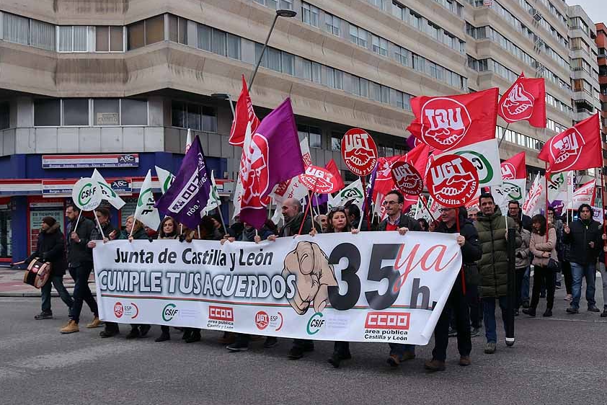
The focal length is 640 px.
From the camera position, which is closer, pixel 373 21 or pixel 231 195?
pixel 231 195

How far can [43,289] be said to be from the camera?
1101 cm

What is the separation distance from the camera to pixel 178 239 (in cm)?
873

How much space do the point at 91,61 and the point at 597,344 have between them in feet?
76.3

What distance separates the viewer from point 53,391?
5.96 m

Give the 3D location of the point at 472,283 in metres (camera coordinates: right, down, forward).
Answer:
(1.81, 0.87, 6.88)

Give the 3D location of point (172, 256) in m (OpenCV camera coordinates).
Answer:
(-1.78, 0.73, 8.71)

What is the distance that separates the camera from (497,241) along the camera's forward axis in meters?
7.68

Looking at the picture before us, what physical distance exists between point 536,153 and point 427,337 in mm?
59043

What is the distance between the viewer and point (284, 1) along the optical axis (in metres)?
31.6

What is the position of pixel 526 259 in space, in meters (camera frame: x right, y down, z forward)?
(3.55, 0.90, 10.22)

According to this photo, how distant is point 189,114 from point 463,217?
21.9m

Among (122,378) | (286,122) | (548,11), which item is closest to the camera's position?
(122,378)

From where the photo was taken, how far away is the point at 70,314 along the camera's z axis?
960 centimetres

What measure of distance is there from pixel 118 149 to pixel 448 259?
2160 centimetres

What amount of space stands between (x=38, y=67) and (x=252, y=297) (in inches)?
840

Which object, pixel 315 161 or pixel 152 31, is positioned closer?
pixel 152 31

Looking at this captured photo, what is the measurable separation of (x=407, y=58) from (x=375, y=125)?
6.92m

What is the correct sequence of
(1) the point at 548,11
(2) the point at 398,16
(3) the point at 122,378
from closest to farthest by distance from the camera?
(3) the point at 122,378, (2) the point at 398,16, (1) the point at 548,11

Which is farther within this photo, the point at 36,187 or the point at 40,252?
the point at 36,187

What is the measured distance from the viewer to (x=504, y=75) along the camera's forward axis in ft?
186

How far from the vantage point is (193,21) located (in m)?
26.7

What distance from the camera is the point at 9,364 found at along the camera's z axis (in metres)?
7.21
